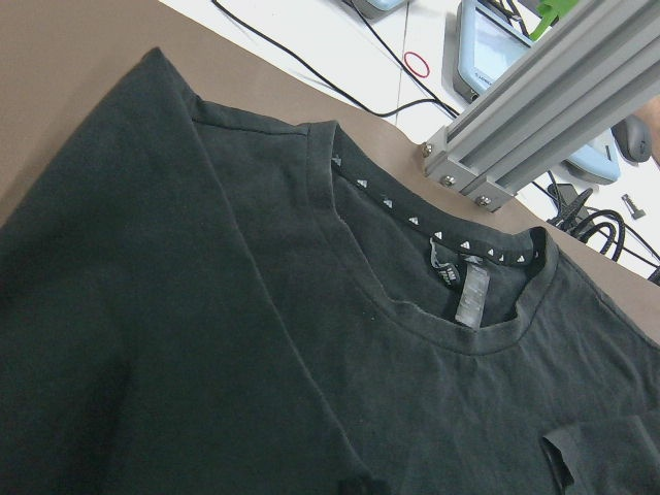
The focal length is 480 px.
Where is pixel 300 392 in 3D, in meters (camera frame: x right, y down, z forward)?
(-0.013, 0.062, 0.209)

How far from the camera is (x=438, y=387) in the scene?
253 mm

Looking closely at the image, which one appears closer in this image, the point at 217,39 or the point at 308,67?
the point at 217,39

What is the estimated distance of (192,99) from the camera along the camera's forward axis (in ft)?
0.848

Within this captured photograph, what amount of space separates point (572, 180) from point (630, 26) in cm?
50.2

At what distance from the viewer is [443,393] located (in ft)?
0.831

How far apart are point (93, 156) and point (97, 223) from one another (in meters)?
0.030

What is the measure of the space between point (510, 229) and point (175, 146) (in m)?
0.244

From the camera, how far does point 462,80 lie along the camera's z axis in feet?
2.035

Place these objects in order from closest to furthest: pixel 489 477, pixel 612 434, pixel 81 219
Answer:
pixel 81 219 → pixel 489 477 → pixel 612 434

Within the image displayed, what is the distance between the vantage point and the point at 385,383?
23.8cm

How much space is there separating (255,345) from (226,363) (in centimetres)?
1.5

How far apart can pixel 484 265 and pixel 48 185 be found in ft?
0.809

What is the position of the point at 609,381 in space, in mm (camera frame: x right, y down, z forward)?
(194, 91, 331)

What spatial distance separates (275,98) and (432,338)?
0.566ft

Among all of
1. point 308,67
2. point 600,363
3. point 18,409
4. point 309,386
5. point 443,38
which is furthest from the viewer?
point 443,38

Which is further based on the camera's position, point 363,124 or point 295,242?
point 363,124

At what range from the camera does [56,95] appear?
0.731ft

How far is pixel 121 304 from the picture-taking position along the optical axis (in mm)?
185

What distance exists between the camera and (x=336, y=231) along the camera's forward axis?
0.260 meters

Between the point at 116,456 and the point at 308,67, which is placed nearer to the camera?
the point at 116,456

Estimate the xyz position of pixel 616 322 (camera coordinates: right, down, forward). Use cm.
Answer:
(21.8, 5.5, 36.4)

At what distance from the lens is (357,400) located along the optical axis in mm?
226
